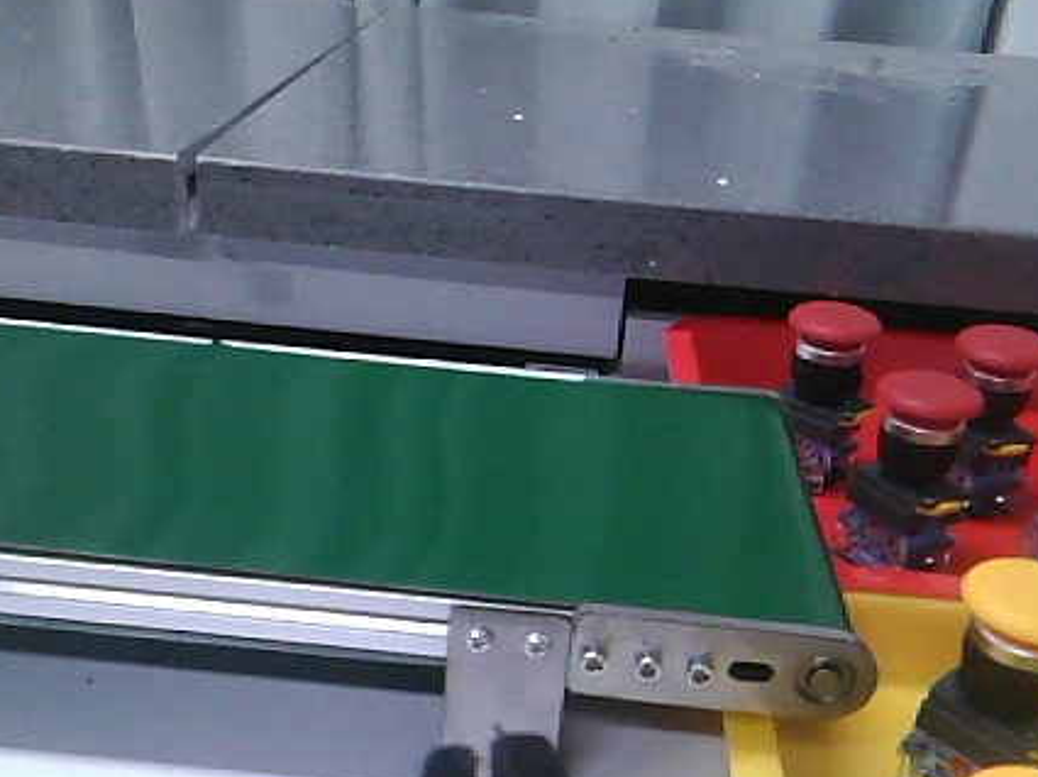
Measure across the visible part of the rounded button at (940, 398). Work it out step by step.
Real span: about 3.6 cm
Edges: (880, 398), (983, 398)
Span in pixels = 983 - 880 = 103 px
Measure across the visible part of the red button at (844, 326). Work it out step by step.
Real span: about 3.6 cm
Edges: (792, 326), (880, 326)
Span in pixels = 880 - 792 = 88 px
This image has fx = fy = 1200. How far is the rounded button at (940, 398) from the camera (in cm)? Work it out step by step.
Distance = focal length * real span / span in pixels = 1200 * 3.6 / 103 = 41.9 cm
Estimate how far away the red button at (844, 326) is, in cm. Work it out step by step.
Distance = focal length * real span / span in pixels = 1200 * 3.6 / 88 = 49.1 cm
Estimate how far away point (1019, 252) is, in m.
0.573
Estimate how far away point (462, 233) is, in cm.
59.8
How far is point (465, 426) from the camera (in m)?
0.413
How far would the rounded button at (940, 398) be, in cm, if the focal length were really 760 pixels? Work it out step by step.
Distance = focal length * real span / span in pixels = 760 * 3.6 / 103 = 26.6 cm
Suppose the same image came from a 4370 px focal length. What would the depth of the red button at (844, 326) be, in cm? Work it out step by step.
Distance = focal length * real span / span in pixels = 4370 * 3.6 / 88 = 178.8 cm
